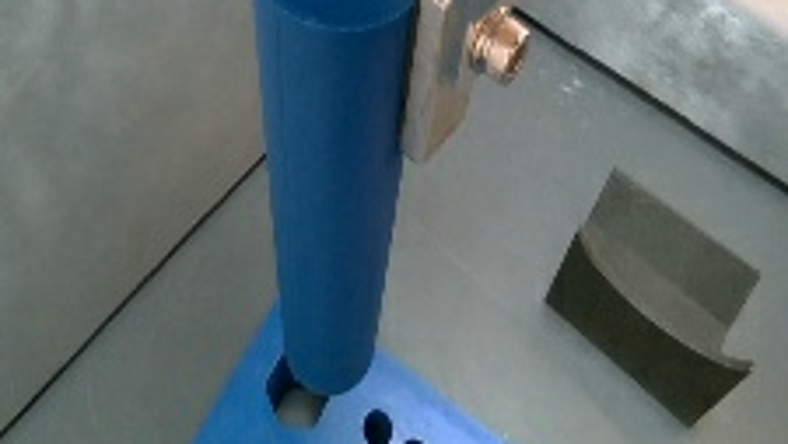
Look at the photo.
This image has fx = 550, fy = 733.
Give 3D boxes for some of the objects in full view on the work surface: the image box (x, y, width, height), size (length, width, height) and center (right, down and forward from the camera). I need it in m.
- dark gray curved block: [546, 171, 214, 252]; [0.117, 0.110, 0.065]; [0.201, 0.023, 0.449] m

